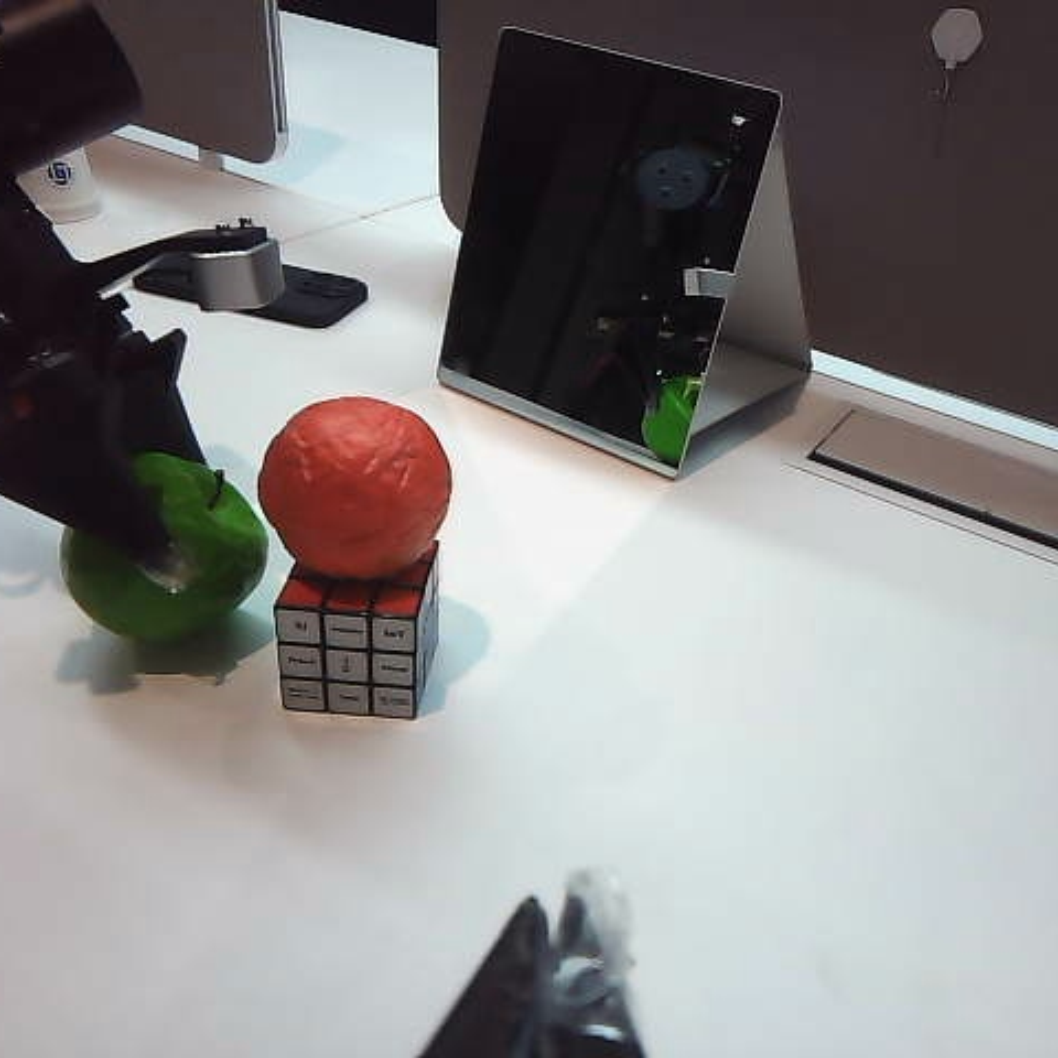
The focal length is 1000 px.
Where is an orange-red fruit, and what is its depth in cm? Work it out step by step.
Location: (358, 479)
Opposite edges: (291, 420), (422, 551)
Size in the image = √((422 − 291)² + (551 − 420)²) = 185 px
Real size ≈ 7.2 cm
Distance = focal length × real size / size in the image = 1000 × 7.2 / 185 = 38.9 cm
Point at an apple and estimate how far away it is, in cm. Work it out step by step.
Location: (133, 600)
Opposite edges: (100, 623), (229, 485)
Size in the image = √((229 − 100)² + (623 − 485)²) = 189 px
Real size ≈ 7.7 cm
Distance = focal length × real size / size in the image = 1000 × 7.7 / 189 = 40.7 cm
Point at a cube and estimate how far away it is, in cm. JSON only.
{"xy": [358, 640], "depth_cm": 41.1}
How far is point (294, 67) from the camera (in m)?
1.433
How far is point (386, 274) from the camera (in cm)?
85.7
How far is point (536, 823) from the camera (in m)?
0.402
